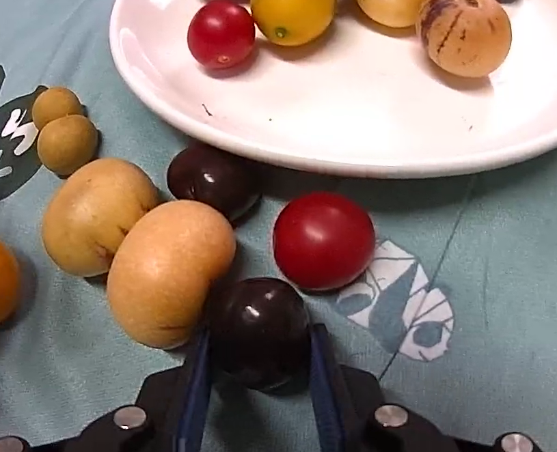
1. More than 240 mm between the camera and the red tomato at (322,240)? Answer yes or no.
no
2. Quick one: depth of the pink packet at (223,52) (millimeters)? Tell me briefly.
This image doesn't seem to have a pink packet in it.
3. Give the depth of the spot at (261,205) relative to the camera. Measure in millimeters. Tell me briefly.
In this image, the depth of the spot at (261,205) is roughly 152 mm.
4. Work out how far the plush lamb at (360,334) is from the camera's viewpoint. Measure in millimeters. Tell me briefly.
I can't see the plush lamb here.
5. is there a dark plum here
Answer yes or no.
yes
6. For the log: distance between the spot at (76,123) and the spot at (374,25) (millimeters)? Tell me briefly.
The estimated distance from the spot at (374,25) to the spot at (76,123) is 146 mm.
